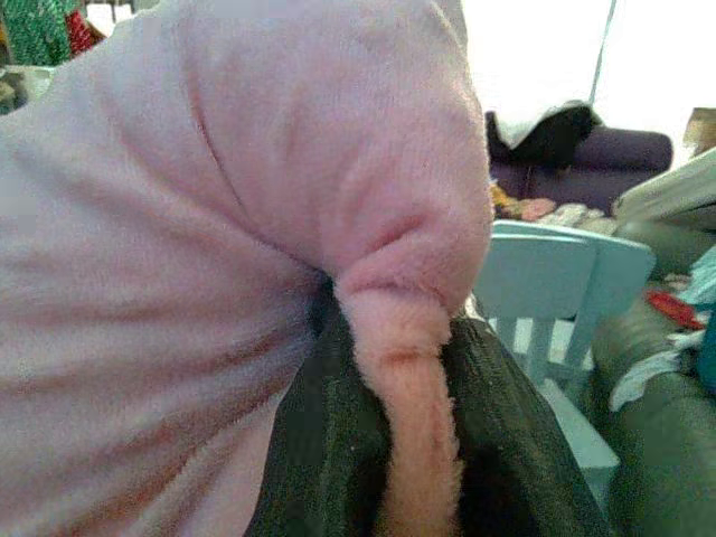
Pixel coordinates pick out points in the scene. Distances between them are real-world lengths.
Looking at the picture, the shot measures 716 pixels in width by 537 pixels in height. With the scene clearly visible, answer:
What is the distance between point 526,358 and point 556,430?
1.079m

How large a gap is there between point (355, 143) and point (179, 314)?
0.171 ft

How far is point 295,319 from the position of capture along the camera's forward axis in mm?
105

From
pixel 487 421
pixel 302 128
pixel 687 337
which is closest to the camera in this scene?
pixel 487 421

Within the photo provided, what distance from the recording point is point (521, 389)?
6.6 centimetres

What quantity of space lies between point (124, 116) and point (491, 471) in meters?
0.099

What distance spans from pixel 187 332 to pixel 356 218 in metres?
0.046

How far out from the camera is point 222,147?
0.093m

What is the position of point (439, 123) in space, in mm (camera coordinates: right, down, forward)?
(13, -23, 74)

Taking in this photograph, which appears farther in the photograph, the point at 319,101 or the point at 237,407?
the point at 237,407

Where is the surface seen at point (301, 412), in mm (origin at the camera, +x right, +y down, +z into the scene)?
(-8, 21, 64)

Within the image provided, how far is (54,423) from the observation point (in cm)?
9.0

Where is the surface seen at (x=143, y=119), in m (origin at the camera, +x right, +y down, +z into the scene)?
(-0.046, -0.031, 0.098)

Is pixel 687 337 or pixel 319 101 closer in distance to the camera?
pixel 319 101

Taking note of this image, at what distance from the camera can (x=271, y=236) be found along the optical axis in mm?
97

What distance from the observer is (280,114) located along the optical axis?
83 mm

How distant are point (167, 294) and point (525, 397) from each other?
0.072 metres

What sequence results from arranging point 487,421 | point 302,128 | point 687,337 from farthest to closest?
point 687,337, point 302,128, point 487,421

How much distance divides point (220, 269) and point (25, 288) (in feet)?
0.131

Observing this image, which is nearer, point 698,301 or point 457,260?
point 457,260

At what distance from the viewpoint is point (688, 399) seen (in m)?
0.811

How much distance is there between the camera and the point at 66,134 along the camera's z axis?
0.104 m

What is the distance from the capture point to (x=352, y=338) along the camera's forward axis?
0.217ft
